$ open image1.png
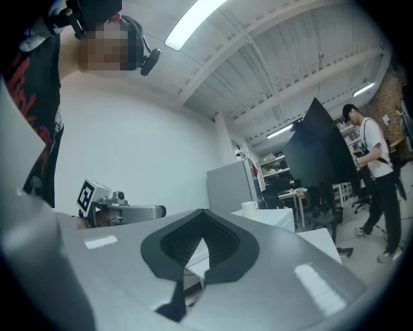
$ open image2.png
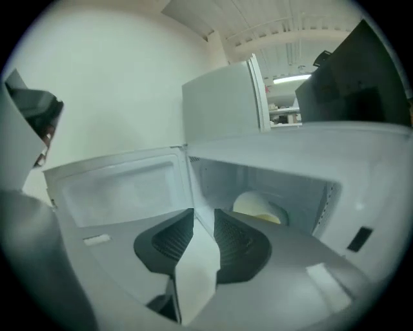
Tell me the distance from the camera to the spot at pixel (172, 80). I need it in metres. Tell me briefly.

Somewhere near 0.68 m.

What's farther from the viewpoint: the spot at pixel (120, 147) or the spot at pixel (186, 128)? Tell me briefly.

That would be the spot at pixel (186, 128).

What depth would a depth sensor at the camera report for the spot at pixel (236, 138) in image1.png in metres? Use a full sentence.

The camera is 2.19 m from the spot at pixel (236, 138) in image1.png.

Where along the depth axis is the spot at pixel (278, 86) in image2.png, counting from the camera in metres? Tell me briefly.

About 2.11 m from the camera.

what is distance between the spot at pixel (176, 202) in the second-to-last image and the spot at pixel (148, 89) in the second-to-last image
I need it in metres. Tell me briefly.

Looks like 1.71 m.

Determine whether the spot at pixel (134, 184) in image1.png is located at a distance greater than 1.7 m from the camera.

No.

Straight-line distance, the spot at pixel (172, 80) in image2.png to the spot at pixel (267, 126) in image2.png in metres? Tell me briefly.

The distance is about 0.84 m.

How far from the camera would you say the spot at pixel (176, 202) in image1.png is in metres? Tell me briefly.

It's 1.01 m away.

